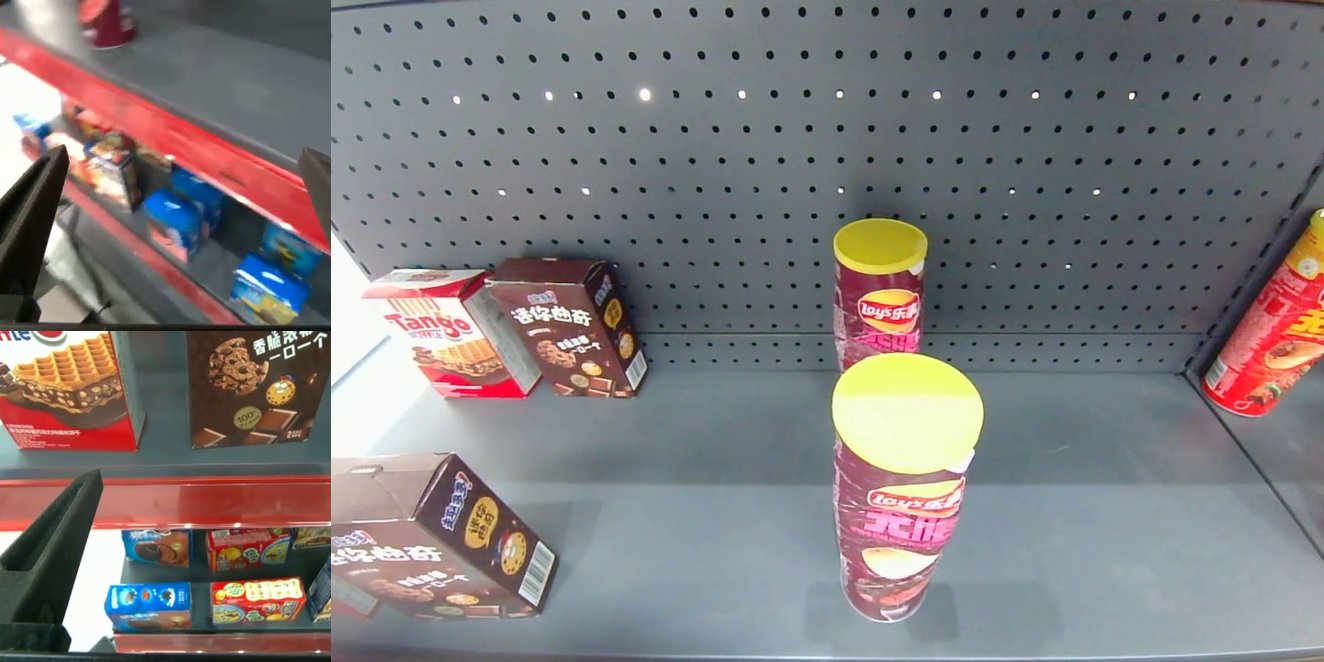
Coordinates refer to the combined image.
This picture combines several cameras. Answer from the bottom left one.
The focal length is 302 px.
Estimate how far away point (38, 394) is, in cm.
18.7
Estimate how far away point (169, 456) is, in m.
0.215
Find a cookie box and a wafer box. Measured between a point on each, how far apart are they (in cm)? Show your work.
Cookie box: at (259, 383), depth ≈ 17.3 cm
Wafer box: at (57, 387), depth ≈ 18.3 cm
Gap across the image ≈ 12.1 cm
Depth gap = 18.3 − 17.3 = 1.0 cm
Total distance = √(gap across the image² + depth gap²) = √(12.1² + 1.0²) = 12.1 cm
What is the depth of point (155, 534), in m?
0.517
